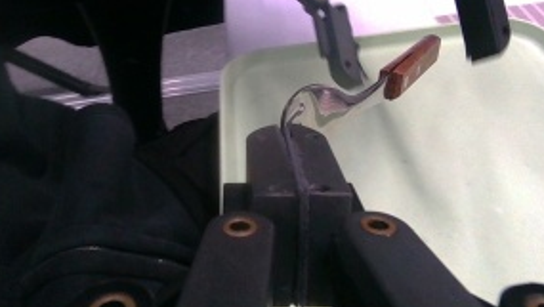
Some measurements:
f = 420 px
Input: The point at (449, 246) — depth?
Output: 0.238 meters
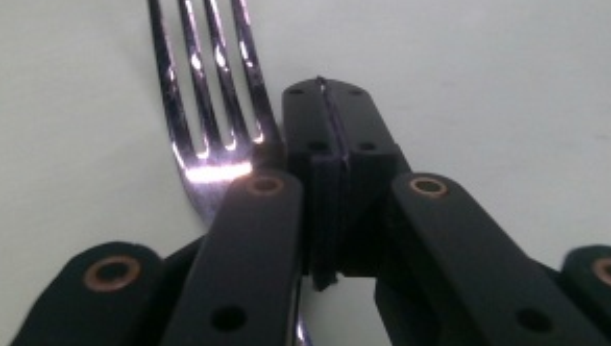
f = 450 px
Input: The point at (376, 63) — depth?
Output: 0.115 meters
